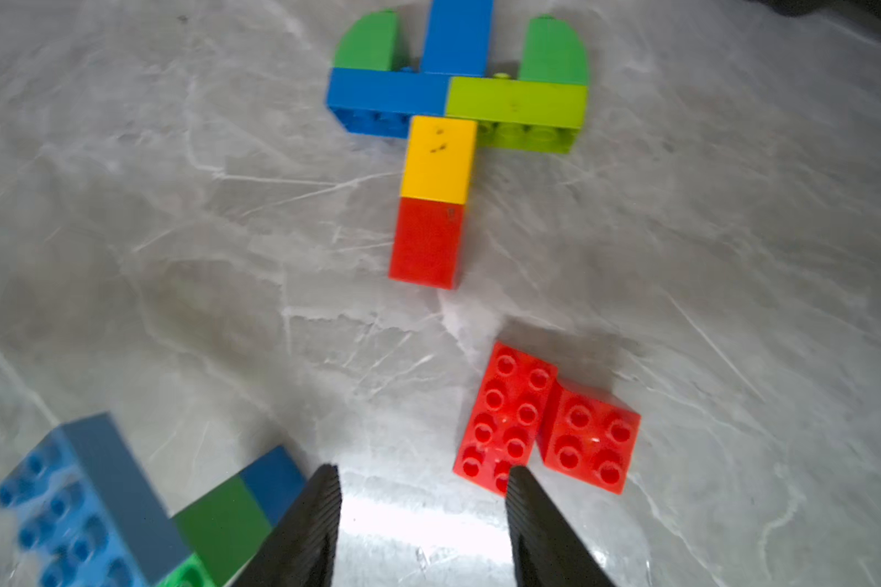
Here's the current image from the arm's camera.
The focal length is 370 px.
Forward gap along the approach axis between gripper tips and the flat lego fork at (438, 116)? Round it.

13 cm

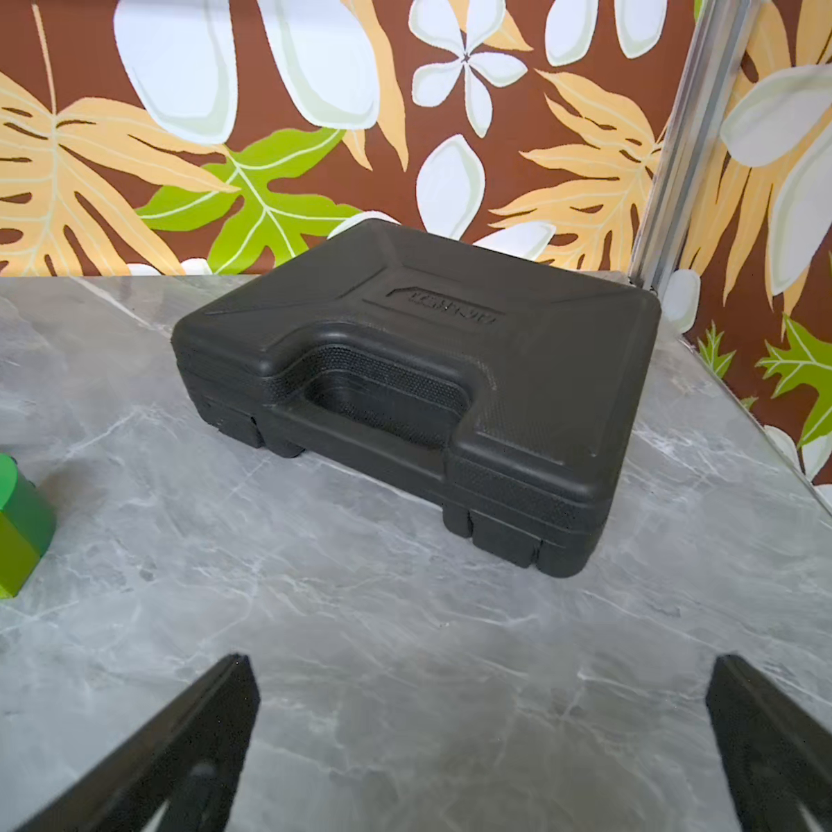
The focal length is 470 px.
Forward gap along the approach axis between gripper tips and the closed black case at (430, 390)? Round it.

15 cm

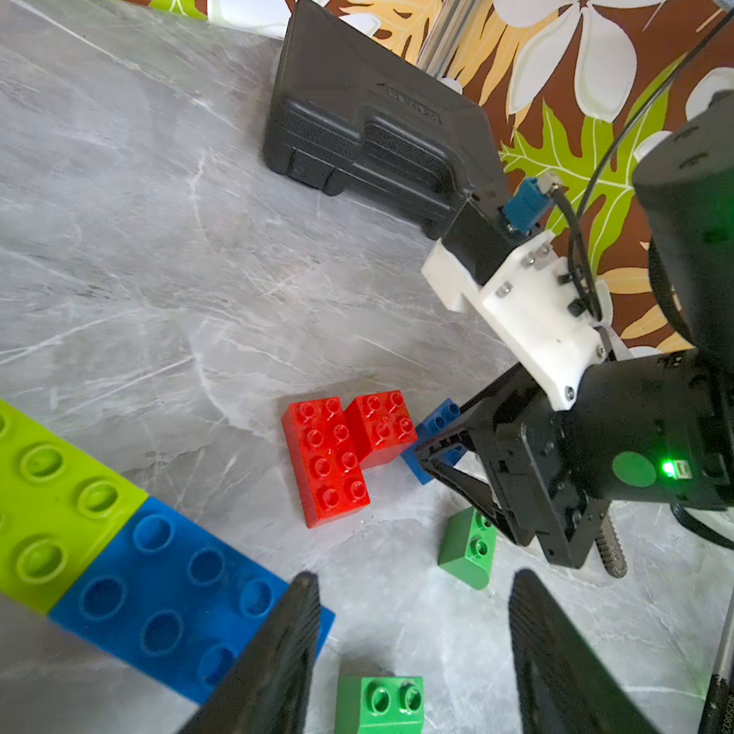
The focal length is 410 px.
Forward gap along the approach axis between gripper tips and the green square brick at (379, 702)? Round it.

3 cm

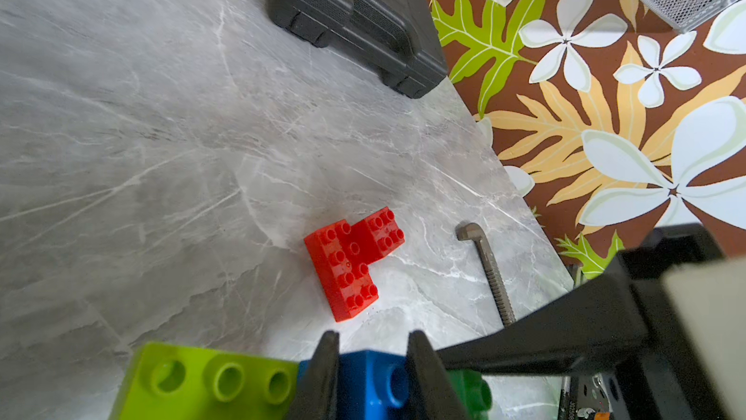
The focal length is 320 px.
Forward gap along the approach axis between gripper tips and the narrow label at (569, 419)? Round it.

15 cm

